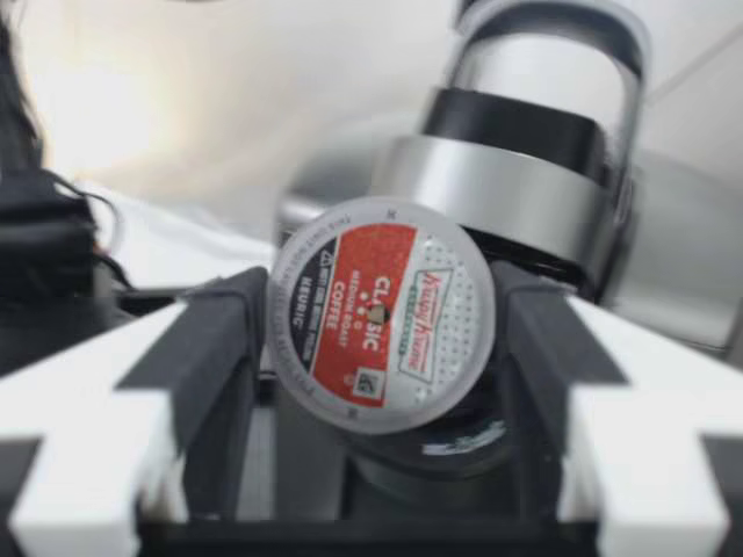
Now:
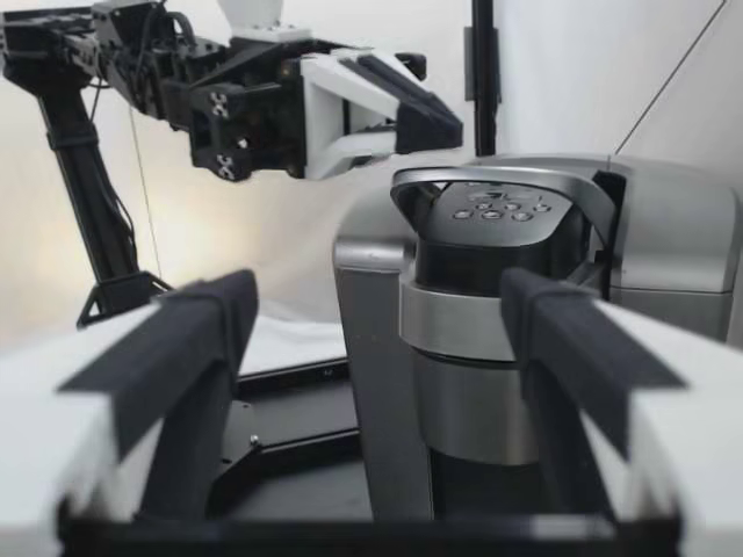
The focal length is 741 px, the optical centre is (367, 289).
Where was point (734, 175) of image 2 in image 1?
[742, 188]
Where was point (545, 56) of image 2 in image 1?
out of view
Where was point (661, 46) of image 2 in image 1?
[691, 20]
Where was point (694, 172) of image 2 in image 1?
[709, 185]
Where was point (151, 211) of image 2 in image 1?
[77, 83]
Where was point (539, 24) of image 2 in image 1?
out of view
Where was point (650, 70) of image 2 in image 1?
[672, 44]
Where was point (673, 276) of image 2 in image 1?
[674, 317]
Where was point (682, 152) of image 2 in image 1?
[687, 147]
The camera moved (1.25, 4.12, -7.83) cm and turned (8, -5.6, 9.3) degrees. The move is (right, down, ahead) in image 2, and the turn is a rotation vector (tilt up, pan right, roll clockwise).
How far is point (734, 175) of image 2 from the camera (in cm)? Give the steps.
Same point in image 1: (742, 188)
Lens distortion: small
Without the rotation = (742, 188) rotated by (-8, 5.6, -9.3) degrees = (817, 222)
Disparity in x = 817 − 734 = 83 px
Pixels from centre = 817 − 367 = 450 px
Depth = (focal length × move right − pixels from centre × move ahead) ÷ disparity = (741 × 1.25 − 450 × (-7.83)) ÷ 83 = (926.25 − (-3523.5)) ÷ 83 = 4449.75 ÷ 83 = 53.6 cm
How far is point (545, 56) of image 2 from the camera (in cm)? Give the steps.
Same point in image 1: out of view, so can't triangulate
Depth ≈ 77.4 cm
